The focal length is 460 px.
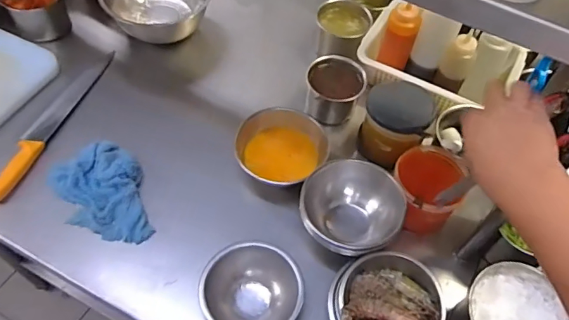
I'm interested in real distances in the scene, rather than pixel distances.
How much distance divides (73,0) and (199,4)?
0.334 m

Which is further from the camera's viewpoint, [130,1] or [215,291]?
[130,1]

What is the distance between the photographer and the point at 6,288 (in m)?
1.497

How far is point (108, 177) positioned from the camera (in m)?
0.803

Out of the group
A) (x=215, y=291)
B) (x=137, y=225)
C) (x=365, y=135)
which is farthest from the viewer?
(x=365, y=135)

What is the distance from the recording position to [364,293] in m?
0.697

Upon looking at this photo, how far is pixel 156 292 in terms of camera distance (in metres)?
0.740

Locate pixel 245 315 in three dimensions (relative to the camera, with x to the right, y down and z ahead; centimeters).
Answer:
(-6.2, 24.9, 73.1)

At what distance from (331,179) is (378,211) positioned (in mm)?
104

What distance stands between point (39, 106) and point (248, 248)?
52.0cm

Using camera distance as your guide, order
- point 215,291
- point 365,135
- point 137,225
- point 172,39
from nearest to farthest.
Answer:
point 215,291 < point 137,225 < point 365,135 < point 172,39

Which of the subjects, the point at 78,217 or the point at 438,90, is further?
the point at 438,90

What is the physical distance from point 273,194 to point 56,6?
600mm

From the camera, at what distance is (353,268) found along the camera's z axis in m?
0.702

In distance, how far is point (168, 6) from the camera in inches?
42.28

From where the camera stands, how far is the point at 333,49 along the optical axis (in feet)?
3.365

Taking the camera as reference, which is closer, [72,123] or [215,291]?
[215,291]

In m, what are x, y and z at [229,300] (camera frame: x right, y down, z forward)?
(-0.088, 0.227, 0.735)

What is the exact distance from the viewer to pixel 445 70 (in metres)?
0.913

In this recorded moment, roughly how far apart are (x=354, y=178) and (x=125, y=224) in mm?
391

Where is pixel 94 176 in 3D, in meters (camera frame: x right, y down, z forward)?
(-0.328, 0.030, 0.812)

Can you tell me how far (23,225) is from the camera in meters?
0.859

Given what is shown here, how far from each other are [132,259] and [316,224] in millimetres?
312
